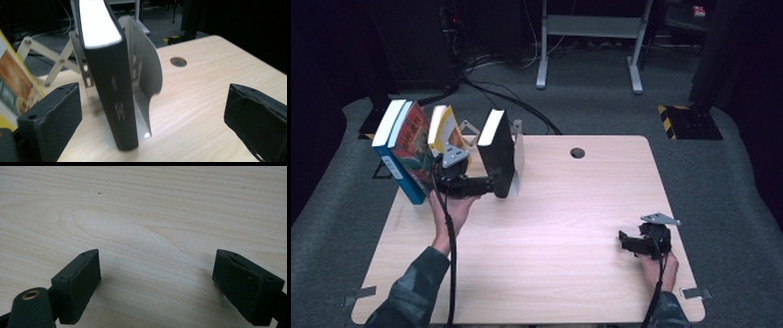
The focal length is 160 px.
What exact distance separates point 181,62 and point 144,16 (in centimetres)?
189.9

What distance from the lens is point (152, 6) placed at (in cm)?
244.4

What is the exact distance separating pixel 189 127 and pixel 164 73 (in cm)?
16.6

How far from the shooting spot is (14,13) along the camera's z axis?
1564mm

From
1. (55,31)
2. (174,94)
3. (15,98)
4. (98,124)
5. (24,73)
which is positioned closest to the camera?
(15,98)

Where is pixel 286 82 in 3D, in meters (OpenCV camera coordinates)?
(0.386, 0.003, 0.451)

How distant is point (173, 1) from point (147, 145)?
2.496 m

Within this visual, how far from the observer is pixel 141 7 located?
2041mm

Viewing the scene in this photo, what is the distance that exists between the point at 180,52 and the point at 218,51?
0.128m

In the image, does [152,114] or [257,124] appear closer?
[257,124]

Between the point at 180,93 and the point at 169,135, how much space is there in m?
0.118

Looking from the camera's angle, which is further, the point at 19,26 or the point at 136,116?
the point at 19,26

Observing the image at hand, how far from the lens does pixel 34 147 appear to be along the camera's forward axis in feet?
0.196

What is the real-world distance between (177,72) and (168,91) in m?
0.082

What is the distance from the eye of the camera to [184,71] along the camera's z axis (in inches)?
17.94

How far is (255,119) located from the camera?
2.93 inches

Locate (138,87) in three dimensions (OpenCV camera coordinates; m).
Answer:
(-0.012, 0.014, 0.350)

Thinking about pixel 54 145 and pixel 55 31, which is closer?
pixel 54 145

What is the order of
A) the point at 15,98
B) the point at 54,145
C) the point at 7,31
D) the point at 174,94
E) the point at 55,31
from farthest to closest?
the point at 55,31 > the point at 7,31 > the point at 174,94 > the point at 15,98 > the point at 54,145

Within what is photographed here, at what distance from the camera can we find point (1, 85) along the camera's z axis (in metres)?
0.192

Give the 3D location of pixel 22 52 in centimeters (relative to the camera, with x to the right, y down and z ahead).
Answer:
(-18.8, -4.4, 24.5)

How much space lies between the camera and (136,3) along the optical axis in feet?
6.295

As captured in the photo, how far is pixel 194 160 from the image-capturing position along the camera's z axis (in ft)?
0.917
